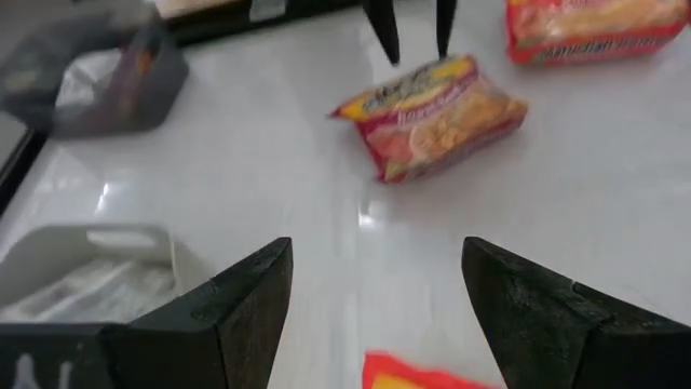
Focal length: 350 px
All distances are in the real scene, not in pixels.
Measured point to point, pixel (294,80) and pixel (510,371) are 14.9 inches apart.
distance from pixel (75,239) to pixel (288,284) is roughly 9.6 inches
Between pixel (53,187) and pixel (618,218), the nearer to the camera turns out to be pixel (618,218).
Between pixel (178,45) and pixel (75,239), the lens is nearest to pixel (75,239).
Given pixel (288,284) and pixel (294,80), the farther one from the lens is pixel (294,80).
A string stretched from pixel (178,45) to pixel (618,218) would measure 21.5 inches.
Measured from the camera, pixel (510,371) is 3.3 inches away.
